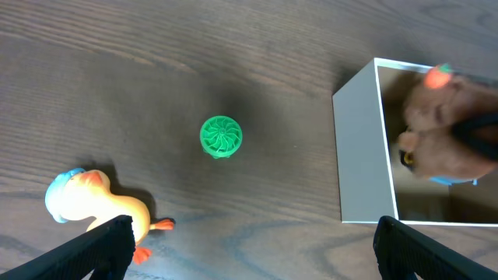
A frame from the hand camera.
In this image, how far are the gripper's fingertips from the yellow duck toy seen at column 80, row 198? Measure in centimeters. It measures 22.1 cm.
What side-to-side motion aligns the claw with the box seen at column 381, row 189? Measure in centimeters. 13.4 cm right, roughly.
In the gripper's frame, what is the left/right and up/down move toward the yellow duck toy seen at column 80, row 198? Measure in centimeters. It's 16.5 cm left and 8.5 cm down in the gripper's frame.
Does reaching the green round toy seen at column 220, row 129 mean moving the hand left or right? Going by the photo, left.
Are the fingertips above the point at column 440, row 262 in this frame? Yes.
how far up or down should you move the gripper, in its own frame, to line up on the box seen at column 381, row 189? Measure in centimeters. For the arm to point straight at the box seen at column 381, row 189, its up/down shift in the tool frame is 8.7 cm down.
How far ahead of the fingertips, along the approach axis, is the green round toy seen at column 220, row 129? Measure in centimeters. That'd be 21.0 cm.
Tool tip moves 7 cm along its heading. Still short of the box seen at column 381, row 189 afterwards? Yes
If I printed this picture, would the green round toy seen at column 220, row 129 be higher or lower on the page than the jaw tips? The green round toy seen at column 220, row 129 is higher in the picture.
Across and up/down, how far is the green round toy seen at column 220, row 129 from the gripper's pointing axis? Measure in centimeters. Go 3.7 cm left and 5.1 cm down.
